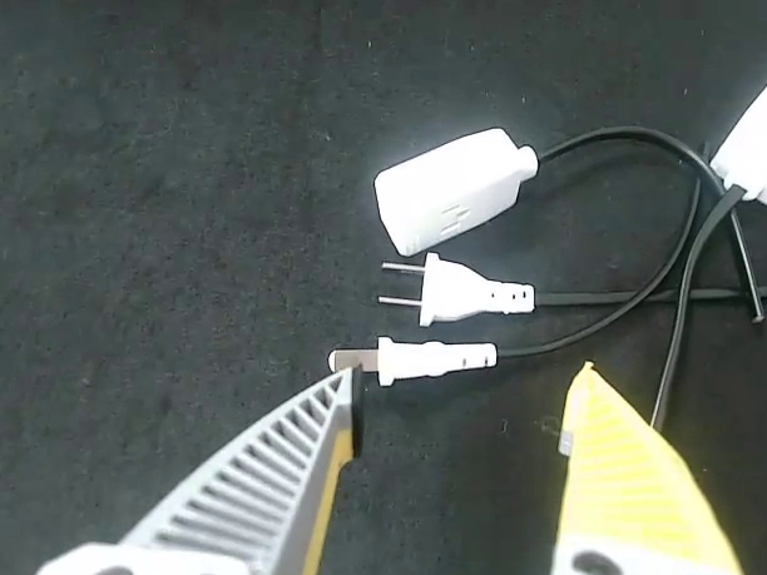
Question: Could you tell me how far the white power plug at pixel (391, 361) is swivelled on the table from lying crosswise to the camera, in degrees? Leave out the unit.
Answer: 1

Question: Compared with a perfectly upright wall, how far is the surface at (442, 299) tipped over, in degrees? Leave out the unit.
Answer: 69

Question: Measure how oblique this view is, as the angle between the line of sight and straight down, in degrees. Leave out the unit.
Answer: 23

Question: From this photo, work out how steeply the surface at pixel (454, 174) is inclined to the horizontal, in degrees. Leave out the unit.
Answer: 6

